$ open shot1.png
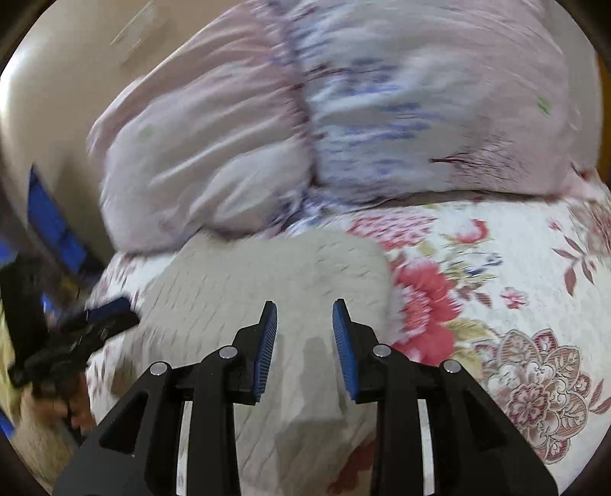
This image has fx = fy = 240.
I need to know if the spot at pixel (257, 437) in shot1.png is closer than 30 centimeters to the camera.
yes

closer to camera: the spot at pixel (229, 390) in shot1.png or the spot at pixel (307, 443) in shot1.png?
spot at pixel (229, 390) in shot1.png

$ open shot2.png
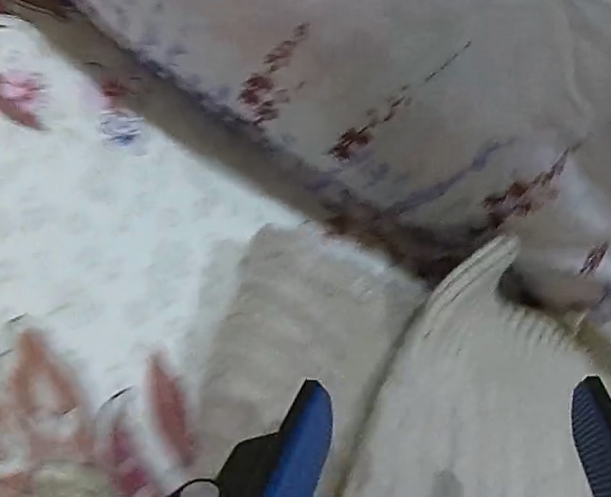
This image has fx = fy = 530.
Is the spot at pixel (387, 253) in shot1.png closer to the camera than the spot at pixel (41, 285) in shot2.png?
no

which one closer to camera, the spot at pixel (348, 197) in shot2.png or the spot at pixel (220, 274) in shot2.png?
spot at pixel (220, 274) in shot2.png

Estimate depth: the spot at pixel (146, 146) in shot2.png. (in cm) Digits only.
19.4

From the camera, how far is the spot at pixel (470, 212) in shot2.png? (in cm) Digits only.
20.3

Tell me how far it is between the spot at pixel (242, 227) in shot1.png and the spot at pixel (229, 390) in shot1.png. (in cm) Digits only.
27.5

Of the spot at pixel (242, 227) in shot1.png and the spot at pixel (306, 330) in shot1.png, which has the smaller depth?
spot at pixel (306, 330) in shot1.png

